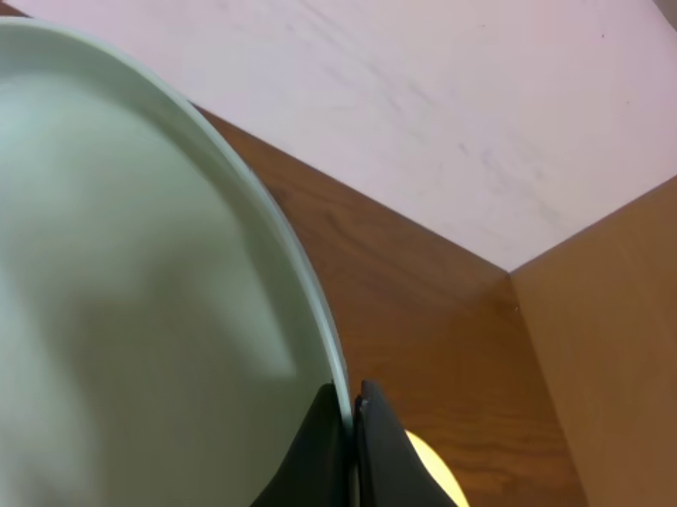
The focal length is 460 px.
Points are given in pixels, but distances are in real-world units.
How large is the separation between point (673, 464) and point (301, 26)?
0.615m

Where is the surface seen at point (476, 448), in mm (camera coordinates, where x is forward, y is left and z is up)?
(484, -145, -207)

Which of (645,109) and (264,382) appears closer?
(264,382)

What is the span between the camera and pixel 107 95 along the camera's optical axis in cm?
10.9

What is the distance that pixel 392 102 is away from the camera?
514 millimetres

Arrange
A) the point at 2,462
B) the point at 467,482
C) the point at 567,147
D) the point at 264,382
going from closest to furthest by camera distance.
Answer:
the point at 264,382 → the point at 2,462 → the point at 467,482 → the point at 567,147

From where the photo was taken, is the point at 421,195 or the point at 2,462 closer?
the point at 2,462

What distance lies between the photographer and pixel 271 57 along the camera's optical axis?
1.517 feet

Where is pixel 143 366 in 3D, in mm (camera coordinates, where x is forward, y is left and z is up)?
(122, 52, -30)

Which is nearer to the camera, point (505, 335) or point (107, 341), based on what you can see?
point (107, 341)

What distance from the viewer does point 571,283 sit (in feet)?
2.236

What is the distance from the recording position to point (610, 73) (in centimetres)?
50.5

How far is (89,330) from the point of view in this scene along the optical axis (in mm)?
126

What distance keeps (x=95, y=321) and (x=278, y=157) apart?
43.9cm

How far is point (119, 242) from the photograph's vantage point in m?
0.118

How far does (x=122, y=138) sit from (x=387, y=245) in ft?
1.613

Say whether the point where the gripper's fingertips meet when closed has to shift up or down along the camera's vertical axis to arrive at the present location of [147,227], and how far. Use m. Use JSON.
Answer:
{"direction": "up", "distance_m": 0.041}

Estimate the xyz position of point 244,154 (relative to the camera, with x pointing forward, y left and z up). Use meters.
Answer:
(0.504, 0.104, 0.110)

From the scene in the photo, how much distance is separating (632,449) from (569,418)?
82mm

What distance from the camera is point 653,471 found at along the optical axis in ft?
1.698

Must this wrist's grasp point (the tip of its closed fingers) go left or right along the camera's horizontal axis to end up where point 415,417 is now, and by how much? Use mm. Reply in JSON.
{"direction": "right", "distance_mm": 76}

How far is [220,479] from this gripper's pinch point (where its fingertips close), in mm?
43

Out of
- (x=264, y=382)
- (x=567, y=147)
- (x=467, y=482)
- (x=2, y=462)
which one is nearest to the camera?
(x=264, y=382)

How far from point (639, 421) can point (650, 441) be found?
0.023 metres

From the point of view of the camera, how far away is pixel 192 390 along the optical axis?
4.59 inches

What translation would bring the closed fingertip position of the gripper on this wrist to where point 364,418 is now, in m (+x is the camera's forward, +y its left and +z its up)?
(-0.020, -0.005, 0.007)

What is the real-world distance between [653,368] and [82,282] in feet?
2.097
